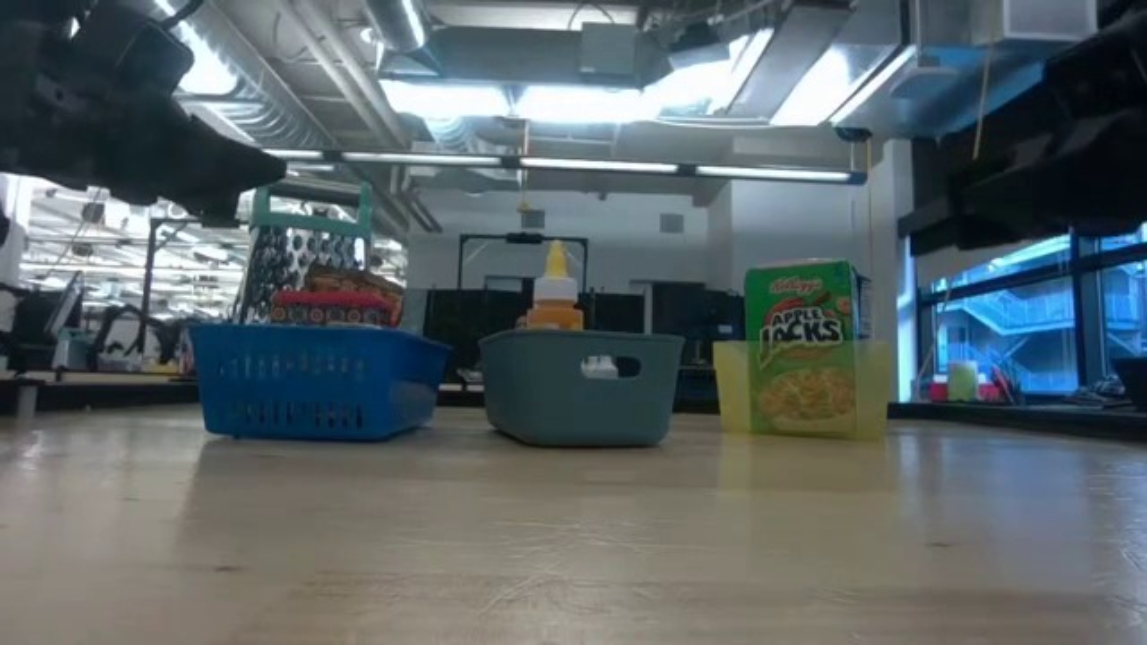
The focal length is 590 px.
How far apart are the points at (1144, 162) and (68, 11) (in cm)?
62.9
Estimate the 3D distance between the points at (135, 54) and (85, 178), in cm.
8.2
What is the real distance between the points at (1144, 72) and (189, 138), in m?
0.53
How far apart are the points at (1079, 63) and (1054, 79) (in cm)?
1.7
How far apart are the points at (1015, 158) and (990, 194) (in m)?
0.07
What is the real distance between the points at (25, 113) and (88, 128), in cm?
5.5
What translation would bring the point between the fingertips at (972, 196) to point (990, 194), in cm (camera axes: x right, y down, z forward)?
0.6, 0.0, -0.5
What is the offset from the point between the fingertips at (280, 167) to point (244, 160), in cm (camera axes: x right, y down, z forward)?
-1.7, -0.2, -1.0
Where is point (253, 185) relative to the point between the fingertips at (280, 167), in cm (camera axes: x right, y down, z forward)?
-2.0, 1.0, 0.5
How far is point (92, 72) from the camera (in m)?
0.34
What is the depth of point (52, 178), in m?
0.36
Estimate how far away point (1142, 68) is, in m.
0.31
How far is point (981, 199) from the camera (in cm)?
31.3
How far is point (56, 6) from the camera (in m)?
0.37
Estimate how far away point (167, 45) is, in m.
0.37
